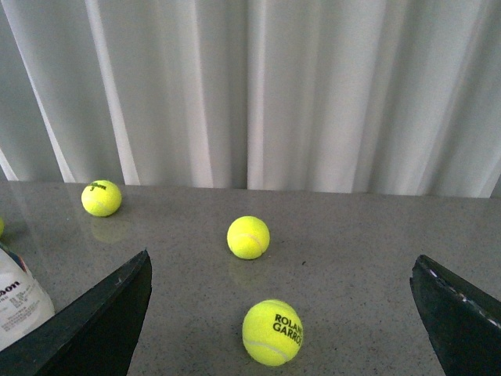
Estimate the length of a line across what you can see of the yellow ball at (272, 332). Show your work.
Physical span: about 6.4 cm
Edge pixels: (243, 332), (303, 332)
Apparent span = 303 - 243 = 60 px
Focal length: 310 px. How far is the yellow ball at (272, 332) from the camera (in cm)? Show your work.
Distance from the camera = focal length * physical span / apparent span = 310 * 6.4 / 60 = 33.1 cm
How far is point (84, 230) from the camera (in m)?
0.564
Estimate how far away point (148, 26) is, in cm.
54.6
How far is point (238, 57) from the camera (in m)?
0.586
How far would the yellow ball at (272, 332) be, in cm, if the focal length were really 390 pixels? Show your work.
Distance from the camera = focal length * physical span / apparent span = 390 * 6.4 / 60 = 41.6 cm
